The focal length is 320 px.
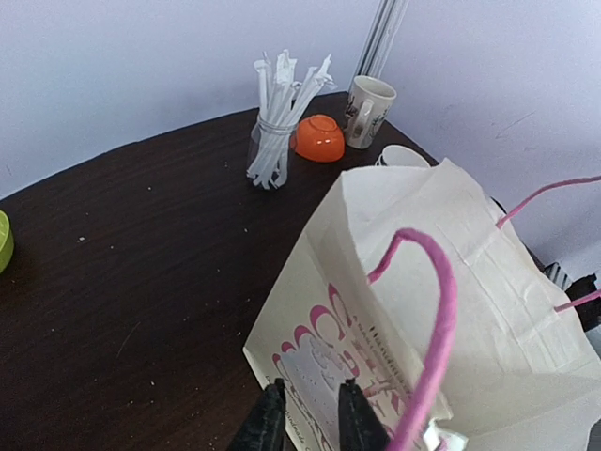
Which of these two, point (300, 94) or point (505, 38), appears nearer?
point (300, 94)

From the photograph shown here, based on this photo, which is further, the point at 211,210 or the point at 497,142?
the point at 497,142

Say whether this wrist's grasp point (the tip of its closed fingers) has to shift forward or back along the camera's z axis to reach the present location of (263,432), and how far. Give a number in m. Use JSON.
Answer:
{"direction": "back", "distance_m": 0.029}

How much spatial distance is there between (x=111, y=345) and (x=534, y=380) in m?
0.433

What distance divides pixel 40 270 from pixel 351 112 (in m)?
0.614

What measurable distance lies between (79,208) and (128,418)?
1.067 feet

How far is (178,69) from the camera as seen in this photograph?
496 millimetres

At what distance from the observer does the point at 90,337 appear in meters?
0.305

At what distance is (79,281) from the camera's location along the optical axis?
0.341 m

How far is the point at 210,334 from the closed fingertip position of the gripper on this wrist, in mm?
294

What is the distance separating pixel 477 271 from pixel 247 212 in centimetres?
35.1

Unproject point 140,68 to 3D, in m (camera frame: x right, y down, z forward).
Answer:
(-0.292, -0.288, 0.439)

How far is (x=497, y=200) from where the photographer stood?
0.693 meters

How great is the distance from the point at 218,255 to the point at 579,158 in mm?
734

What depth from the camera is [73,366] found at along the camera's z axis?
0.907 ft

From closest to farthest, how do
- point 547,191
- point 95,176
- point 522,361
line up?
point 522,361 < point 95,176 < point 547,191

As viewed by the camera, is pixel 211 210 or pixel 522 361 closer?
pixel 522 361

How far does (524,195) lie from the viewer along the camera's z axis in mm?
627

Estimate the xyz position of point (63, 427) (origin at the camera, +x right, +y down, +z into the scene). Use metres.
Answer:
(-0.274, 0.213, 0.231)

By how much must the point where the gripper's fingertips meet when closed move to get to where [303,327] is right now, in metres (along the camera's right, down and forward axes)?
(-0.005, 0.009, 0.109)

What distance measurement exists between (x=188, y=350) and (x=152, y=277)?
11.1 centimetres

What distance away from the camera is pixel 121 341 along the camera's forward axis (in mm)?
315

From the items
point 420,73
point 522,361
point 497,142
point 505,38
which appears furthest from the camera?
point 420,73

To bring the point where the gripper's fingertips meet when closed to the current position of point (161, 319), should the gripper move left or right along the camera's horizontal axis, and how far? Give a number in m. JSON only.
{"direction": "left", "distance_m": 0.181}

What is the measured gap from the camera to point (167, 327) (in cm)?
34.3

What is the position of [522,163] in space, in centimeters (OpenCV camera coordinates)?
(49.3, -16.5, 60.4)

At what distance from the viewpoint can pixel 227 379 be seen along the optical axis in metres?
0.325
